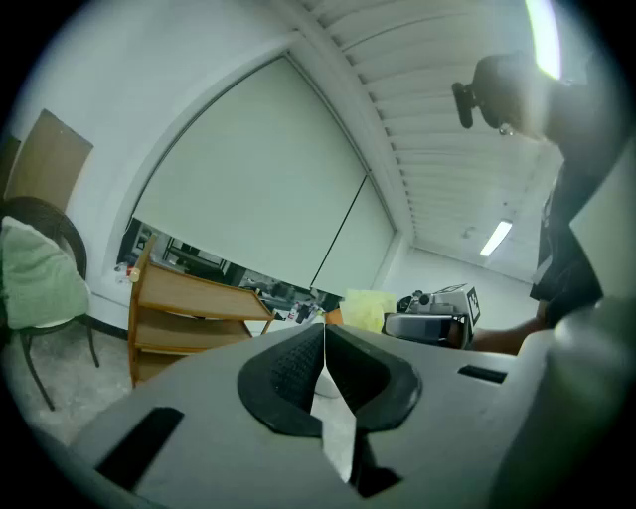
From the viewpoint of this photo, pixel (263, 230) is one hundred nineteen centimetres away.
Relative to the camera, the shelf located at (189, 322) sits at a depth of sixty-four centimetres.
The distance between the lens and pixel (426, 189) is two hundred four centimetres.
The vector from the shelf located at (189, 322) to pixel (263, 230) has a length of eighty-four centimetres.
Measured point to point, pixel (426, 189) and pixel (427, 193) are nine centimetres apart.
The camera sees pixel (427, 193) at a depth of two hundred ten centimetres.
